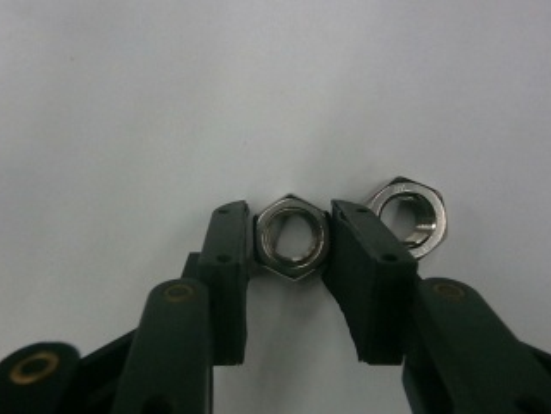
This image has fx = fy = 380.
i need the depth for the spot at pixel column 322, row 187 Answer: Somewhere near 11.2 cm.
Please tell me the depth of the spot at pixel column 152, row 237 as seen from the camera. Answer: Maybe 11.1 cm.
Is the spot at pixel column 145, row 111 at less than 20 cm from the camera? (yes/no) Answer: yes
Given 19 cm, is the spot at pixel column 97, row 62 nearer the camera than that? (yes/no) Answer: yes
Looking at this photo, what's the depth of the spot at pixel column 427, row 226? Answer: The depth is 10.7 cm.
